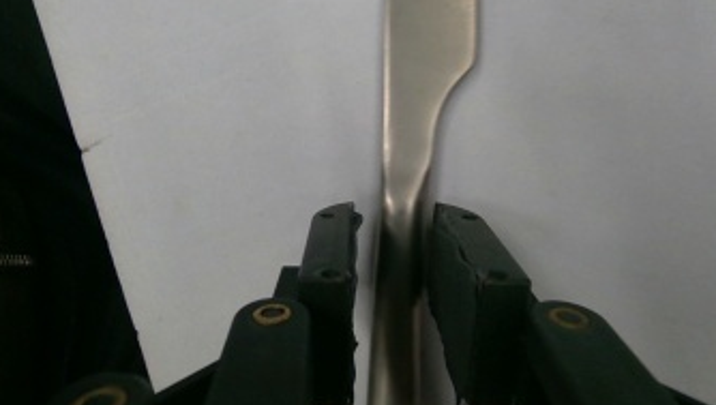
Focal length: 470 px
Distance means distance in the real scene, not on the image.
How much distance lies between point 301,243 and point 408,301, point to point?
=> Best guess: 0.033m.
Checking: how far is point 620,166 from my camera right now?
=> It's roughly 0.106m from the lens.
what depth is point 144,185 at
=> Maybe 0.118m.
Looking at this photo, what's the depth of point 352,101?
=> 0.112m or so.
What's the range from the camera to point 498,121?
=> Somewhere near 0.108m.
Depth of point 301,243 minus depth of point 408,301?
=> Point 301,243 is 0.020m farther back.
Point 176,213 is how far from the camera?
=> Depth: 0.117m.
